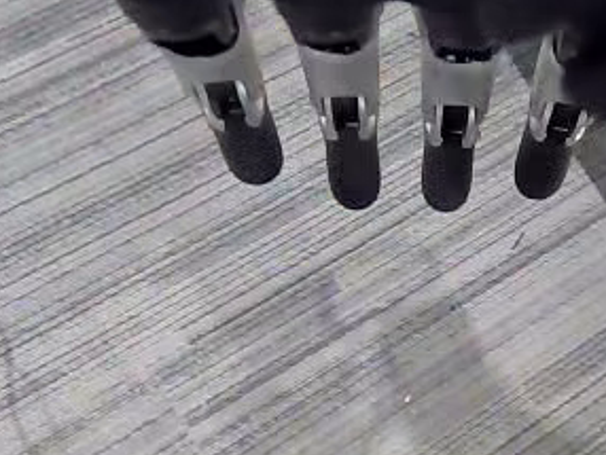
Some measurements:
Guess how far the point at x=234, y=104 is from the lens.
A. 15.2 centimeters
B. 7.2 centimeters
A
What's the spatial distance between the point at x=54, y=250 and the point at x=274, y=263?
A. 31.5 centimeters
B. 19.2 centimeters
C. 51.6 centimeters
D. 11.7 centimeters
B
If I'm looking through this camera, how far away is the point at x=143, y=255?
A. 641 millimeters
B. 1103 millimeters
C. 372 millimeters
A
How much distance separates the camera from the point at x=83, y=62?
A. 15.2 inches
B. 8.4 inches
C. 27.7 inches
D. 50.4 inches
C
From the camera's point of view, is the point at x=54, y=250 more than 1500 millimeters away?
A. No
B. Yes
A
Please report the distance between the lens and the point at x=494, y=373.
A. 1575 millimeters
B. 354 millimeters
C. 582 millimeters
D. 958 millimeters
C
